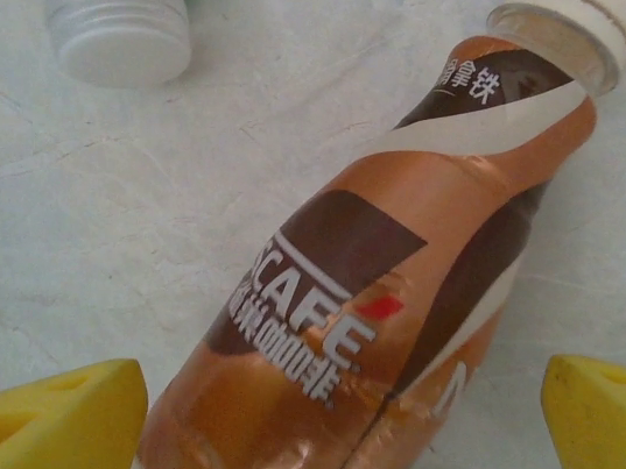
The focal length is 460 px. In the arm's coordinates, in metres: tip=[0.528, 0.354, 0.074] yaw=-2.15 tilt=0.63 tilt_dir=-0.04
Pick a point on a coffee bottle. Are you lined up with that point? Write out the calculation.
Coffee bottle: at (399, 264)
Going straight down, the gripper lands at: (342, 381)
Error right in the image ≈ 0.012 m
Error up in the image ≈ 0.023 m
Image right, in the arm's axes = (cos(yaw), sin(yaw)) = (cos(-2.15), sin(-2.15)) = (-0.547, -0.837)
Image up, in the arm's axes = (-sin(yaw), cos(yaw)) = (0.837, -0.547)
Move = error right × image right + error up × image up = 0.012 × (-0.547, -0.837) + 0.023 × (0.837, -0.547) = (0.013, -0.023) m
New position = tip + move = (0.528, 0.354) + (0.013, -0.023) = (0.541, 0.331) m
Distance to move = √(0.013² + (-0.023)²) = 0.026 m
Lined up (within 0.02 m)? 0.026 ≥ 0.02, so no
